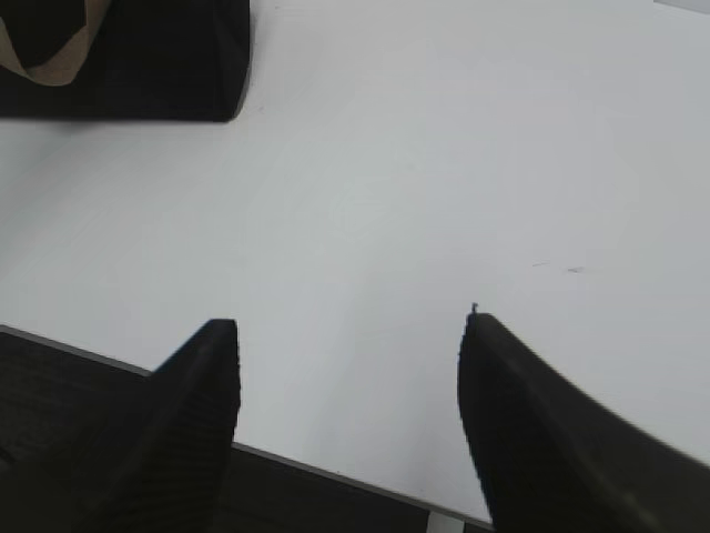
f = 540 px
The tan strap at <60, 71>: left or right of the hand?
left

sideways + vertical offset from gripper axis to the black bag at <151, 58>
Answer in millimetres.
left 141 mm, then up 32 mm

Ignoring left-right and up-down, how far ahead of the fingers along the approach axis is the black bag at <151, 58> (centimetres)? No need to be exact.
33 cm

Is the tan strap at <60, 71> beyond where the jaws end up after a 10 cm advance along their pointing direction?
yes

